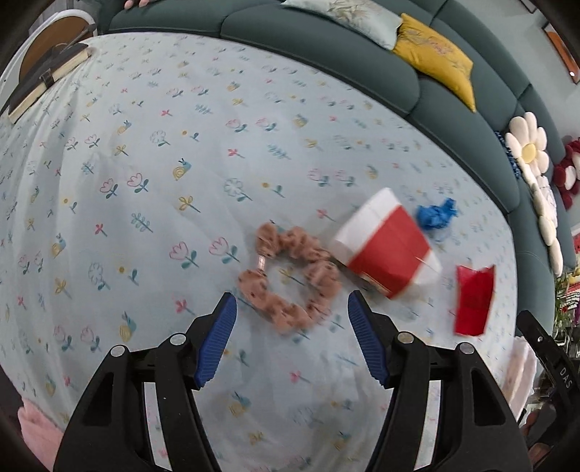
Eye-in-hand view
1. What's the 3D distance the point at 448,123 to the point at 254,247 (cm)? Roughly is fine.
It's about 78 centimeters.
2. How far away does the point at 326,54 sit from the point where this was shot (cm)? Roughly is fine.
Somewhere near 50 centimeters.
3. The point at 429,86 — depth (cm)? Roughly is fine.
Somewhere near 56 centimeters.
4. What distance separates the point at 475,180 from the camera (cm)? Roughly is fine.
Its depth is about 64 centimeters.
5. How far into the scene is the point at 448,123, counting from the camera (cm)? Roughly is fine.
It's 54 centimeters away.
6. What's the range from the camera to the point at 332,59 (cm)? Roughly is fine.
51 centimeters, roughly.
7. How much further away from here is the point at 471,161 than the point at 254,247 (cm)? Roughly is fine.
Around 42 centimeters, I think.
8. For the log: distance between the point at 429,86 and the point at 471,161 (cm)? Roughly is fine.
Just about 32 centimeters.
